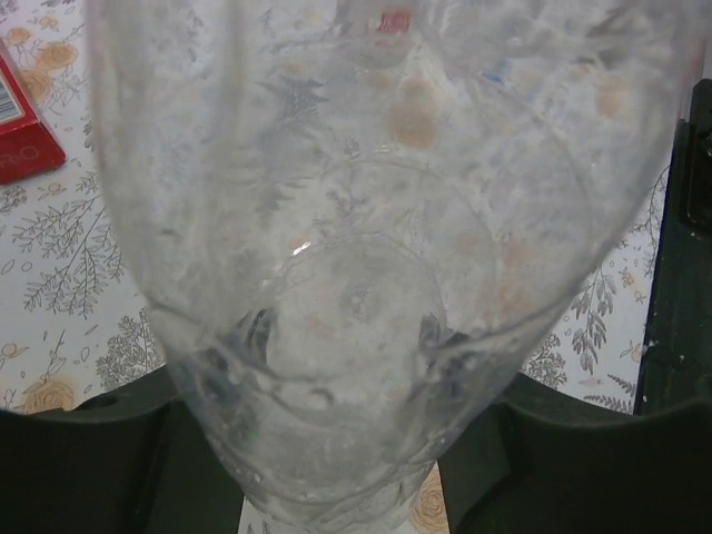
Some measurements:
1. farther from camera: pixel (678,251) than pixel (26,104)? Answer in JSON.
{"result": true}
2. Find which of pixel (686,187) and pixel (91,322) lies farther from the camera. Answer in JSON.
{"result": "pixel (686,187)"}
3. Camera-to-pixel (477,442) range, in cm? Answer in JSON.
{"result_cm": 8.7}
